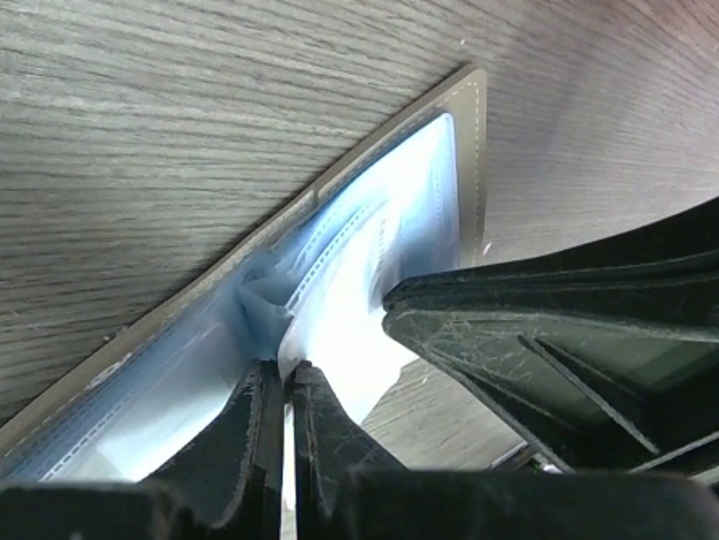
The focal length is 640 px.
Q1. camera to the spot at (243, 249) distance pls
Report lengths in inches.
A1. About 5.2 inches

Q2. Compare the depth of the spot at (97, 217) and the spot at (351, 228); which is closer to the camera?
A2. The spot at (97, 217)

Q3. Can you tell how far the spot at (323, 39) is from the camera in inches?
A3. About 4.8 inches

Q4. Compared with the spot at (697, 227), is the spot at (163, 191) closer to the camera?
A4. Yes

